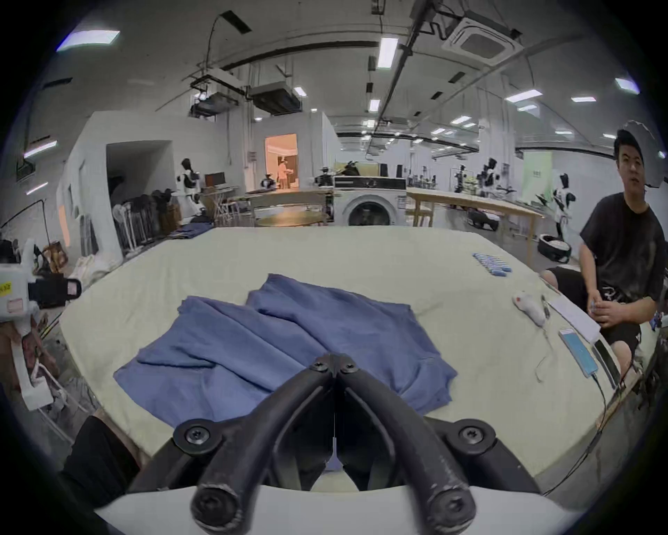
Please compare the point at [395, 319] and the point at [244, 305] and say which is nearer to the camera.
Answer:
the point at [395, 319]
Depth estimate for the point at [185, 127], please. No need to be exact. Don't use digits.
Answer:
three hundred thirty-one centimetres
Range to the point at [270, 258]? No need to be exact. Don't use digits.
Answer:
sixty-eight centimetres
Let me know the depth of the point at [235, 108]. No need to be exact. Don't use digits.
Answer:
four hundred thirty centimetres
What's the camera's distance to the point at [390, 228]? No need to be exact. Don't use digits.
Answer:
one hundred four centimetres
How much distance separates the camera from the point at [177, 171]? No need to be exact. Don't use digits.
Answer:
three hundred forty-nine centimetres
